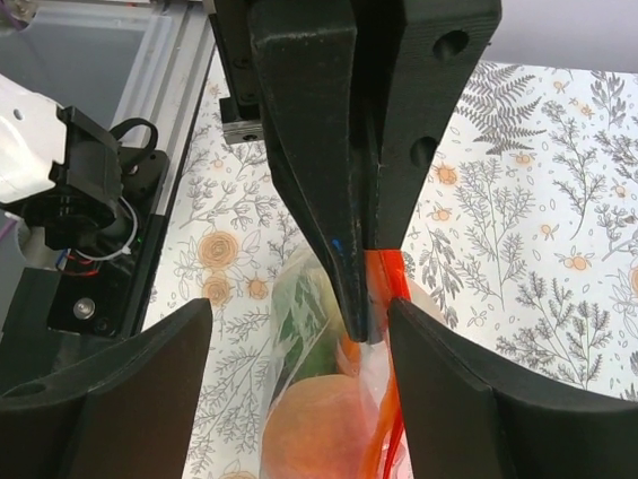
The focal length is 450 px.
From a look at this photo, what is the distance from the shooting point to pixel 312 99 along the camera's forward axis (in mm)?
105

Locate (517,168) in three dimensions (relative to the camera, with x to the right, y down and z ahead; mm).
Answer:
(202, -72, 458)

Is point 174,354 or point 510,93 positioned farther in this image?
point 510,93

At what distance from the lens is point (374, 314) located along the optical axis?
16.1 cm

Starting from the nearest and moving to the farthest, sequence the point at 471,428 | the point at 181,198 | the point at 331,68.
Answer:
the point at 471,428, the point at 331,68, the point at 181,198

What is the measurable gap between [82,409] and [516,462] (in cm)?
6.2

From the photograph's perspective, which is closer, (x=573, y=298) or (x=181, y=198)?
(x=573, y=298)

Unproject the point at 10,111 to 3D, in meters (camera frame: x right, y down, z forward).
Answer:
(-0.187, -0.078, 0.262)

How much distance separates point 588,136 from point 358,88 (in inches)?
17.67

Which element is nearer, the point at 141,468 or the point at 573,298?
the point at 141,468

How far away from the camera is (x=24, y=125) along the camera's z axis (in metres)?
0.270

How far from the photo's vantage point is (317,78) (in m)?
0.100

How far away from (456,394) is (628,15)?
56.3 centimetres

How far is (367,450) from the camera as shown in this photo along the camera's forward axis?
0.187 meters

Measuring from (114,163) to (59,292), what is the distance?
0.153 meters

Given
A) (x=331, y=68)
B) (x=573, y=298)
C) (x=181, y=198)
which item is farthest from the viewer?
(x=181, y=198)

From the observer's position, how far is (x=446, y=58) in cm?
10.3

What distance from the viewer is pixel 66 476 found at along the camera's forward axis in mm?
59

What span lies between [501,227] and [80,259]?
40.7cm

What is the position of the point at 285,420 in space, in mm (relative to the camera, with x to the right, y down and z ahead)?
(-16, 85, 204)

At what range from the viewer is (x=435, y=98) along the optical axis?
4.43 inches

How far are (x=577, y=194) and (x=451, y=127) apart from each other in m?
0.142

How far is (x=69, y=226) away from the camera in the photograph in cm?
32.5
